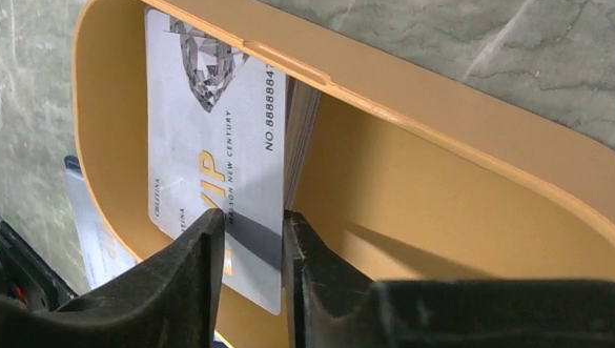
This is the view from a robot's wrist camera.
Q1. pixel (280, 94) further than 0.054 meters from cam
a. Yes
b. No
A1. a. Yes

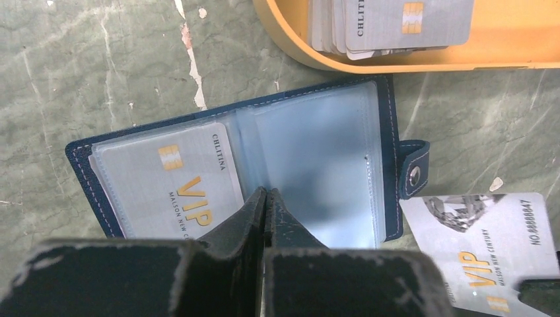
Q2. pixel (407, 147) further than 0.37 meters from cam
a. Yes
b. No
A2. b. No

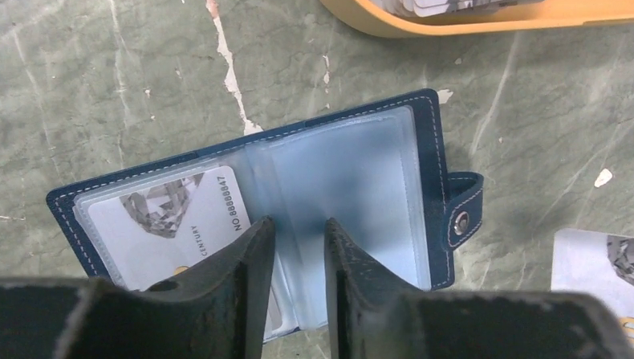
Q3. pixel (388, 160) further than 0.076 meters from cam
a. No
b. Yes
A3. b. Yes

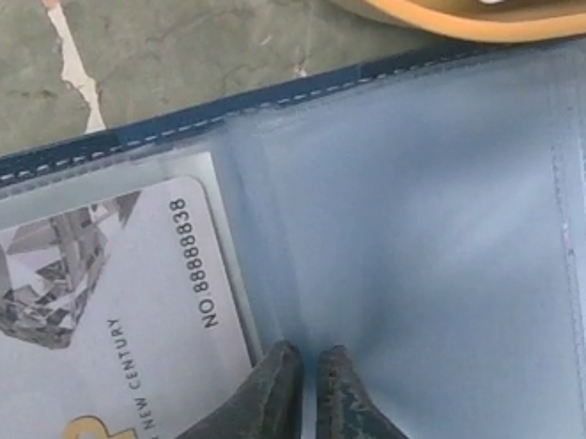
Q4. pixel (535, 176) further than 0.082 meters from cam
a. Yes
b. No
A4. a. Yes

